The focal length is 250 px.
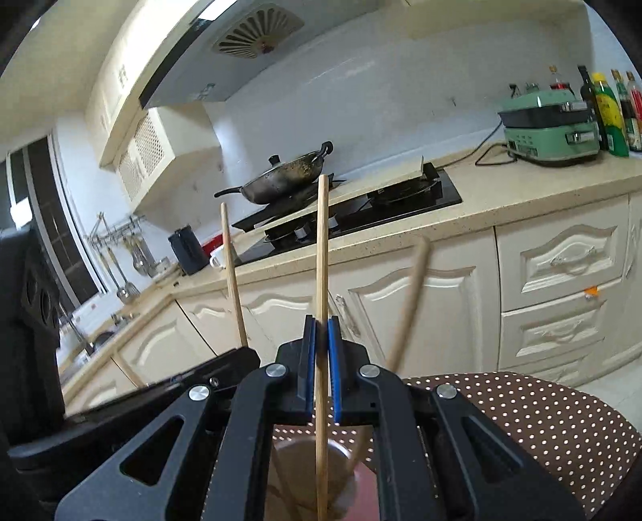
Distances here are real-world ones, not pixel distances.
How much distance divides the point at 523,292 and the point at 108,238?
6.295 feet

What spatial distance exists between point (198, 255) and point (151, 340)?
1.515ft

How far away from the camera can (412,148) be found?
85.1 cm

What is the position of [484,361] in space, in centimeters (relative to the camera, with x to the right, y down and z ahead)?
(44.9, 27.6, 52.9)

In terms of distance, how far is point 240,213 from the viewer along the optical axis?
53.43 inches

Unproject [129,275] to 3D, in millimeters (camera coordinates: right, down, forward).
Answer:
(-1221, 91, 1238)

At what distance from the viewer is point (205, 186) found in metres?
1.33

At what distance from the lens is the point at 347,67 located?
76.0 cm

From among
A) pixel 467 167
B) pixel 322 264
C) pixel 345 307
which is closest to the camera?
pixel 322 264

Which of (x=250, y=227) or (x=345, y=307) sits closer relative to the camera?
(x=345, y=307)

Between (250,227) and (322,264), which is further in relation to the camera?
(250,227)

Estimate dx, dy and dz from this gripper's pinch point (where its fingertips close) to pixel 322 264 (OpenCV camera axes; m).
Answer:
(0.000, -0.035, 0.002)

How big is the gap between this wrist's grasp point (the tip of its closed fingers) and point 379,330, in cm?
52.4

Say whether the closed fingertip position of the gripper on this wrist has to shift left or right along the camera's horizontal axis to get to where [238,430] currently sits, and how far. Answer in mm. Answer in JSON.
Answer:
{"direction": "left", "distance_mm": 22}

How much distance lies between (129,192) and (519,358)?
81.47 inches

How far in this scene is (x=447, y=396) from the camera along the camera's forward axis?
0.06 m

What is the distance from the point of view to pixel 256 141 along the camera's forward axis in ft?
3.52

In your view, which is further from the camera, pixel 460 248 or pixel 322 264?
pixel 460 248

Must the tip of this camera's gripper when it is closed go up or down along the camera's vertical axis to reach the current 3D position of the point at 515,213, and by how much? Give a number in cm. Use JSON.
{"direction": "up", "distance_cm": 12.3}

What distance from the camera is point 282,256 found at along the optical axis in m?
0.65

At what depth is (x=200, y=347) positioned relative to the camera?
1048 millimetres

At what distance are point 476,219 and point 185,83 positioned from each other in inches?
41.19

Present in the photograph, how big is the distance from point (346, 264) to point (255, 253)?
0.39m

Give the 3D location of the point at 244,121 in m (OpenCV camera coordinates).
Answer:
(-0.372, -0.690, 1.037)

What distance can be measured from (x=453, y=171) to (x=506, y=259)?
0.43m

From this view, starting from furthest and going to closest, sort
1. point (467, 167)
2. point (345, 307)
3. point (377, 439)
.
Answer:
point (467, 167) > point (345, 307) > point (377, 439)

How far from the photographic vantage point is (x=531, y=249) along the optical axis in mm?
357
